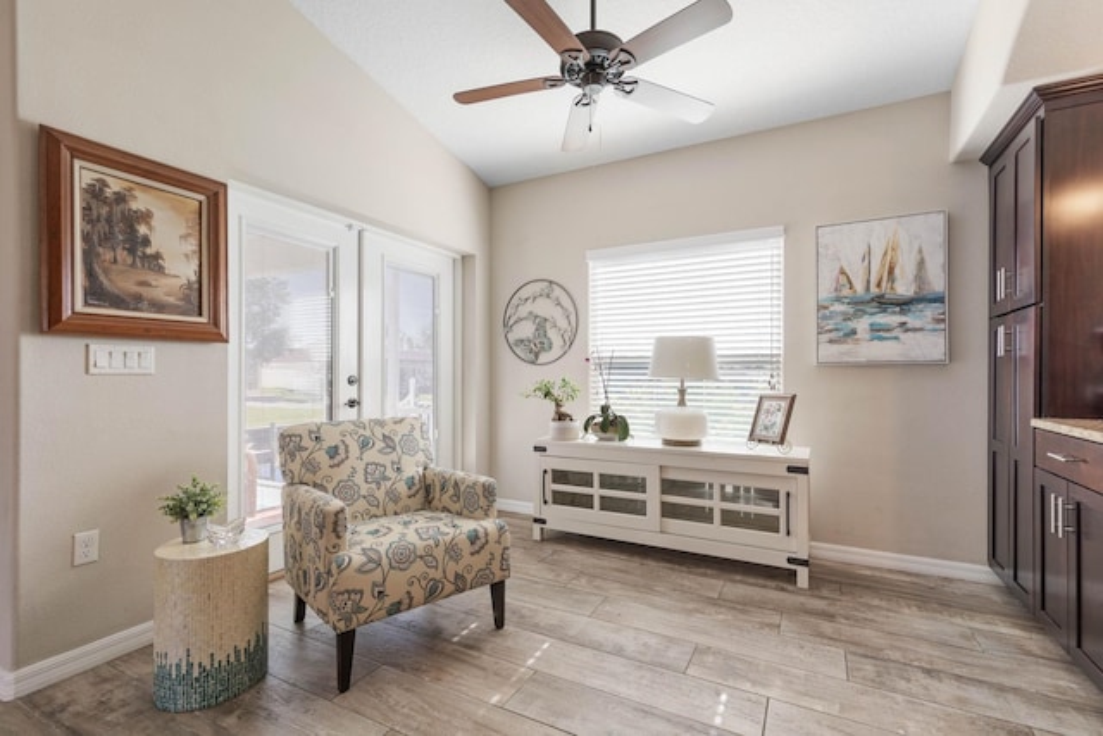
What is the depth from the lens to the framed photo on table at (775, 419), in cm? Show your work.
Edge pixels: (778, 393), (765, 444)
Physical size across the view ~ 29.8 cm
Apparent size = sqrt((778 - 765)**2 + (444 - 393)**2) = 53 px
Focal length ~ 520 px
Depth = focal length * physical size / apparent size = 520 * 29.8 / 53 = 292.4 cm
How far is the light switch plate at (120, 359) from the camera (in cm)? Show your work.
Edge pixels: (86, 359), (155, 359)
Physical size across the view ~ 26.7 cm
Apparent size = 155 - 86 = 69 px
Depth = focal length * physical size / apparent size = 520 * 26.7 / 69 = 201.2 cm
